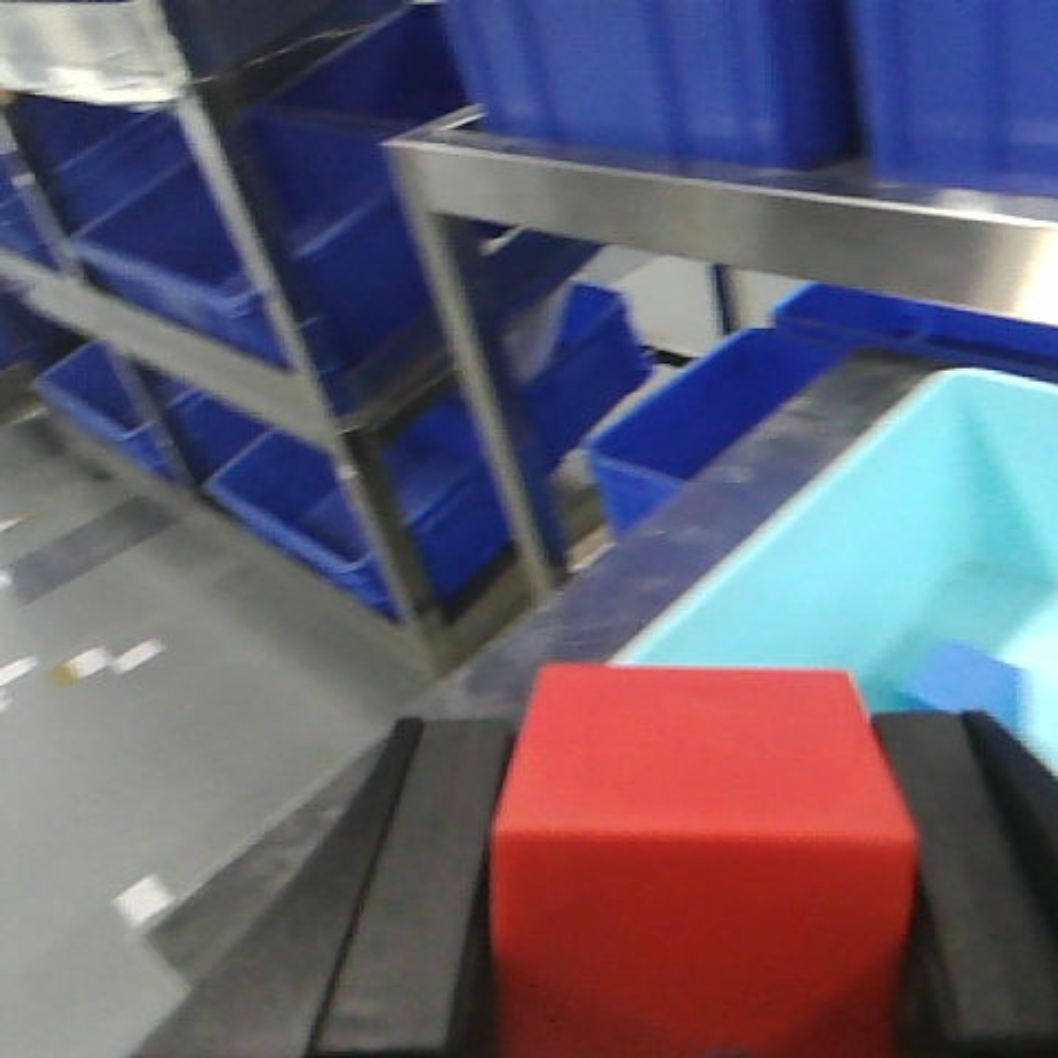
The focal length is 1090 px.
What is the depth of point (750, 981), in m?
0.089
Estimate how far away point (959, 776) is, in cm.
10.0
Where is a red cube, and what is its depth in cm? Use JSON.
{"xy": [702, 829], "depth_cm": 8.4}
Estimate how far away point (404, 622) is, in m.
1.358
